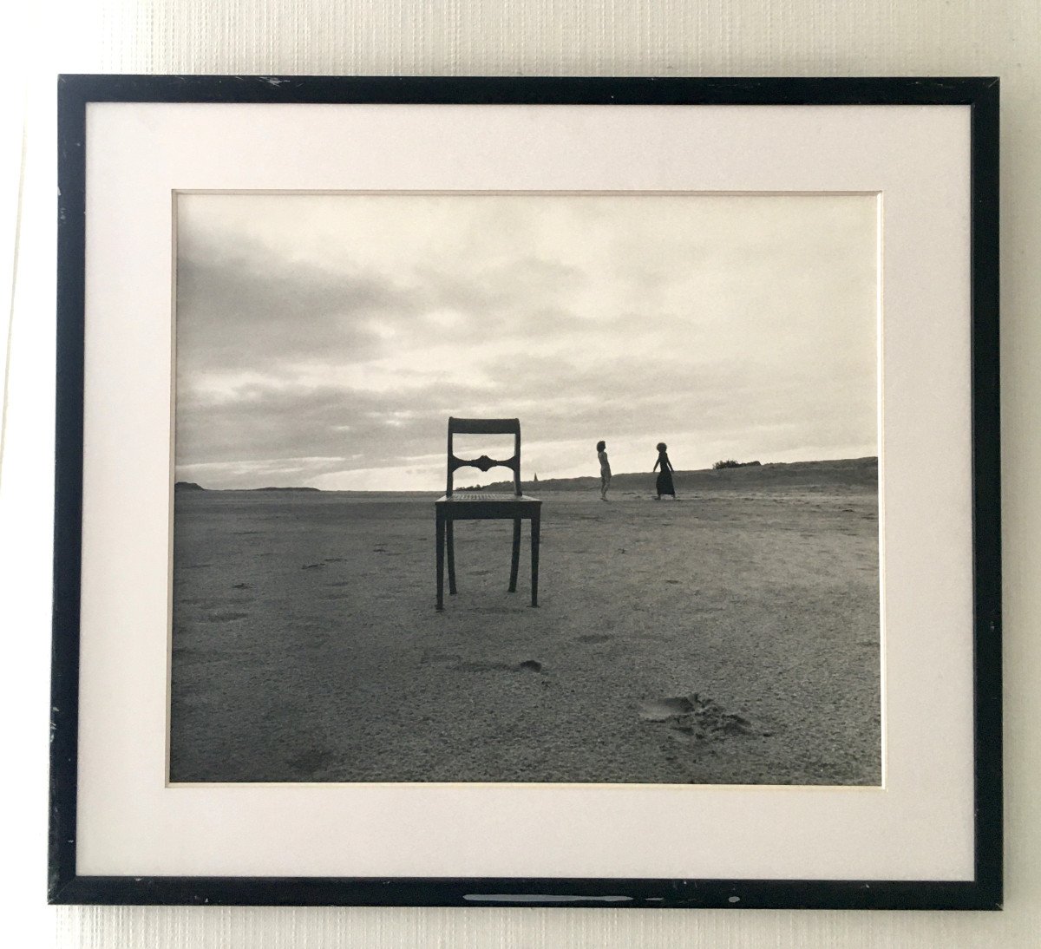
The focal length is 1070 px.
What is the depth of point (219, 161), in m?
0.667
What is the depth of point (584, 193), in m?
0.667
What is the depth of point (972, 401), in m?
0.660
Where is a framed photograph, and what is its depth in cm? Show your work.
Position in the image: (530, 491)
Edges: (56, 484), (996, 499)
Span in the image = sqrt((996 - 56)^2 + (499 - 484)^2) = 940 px
True span ≈ 58.0 cm
Distance = focal length * true span / span in the image = 1070 * 58.0 / 940 = 66.0 cm
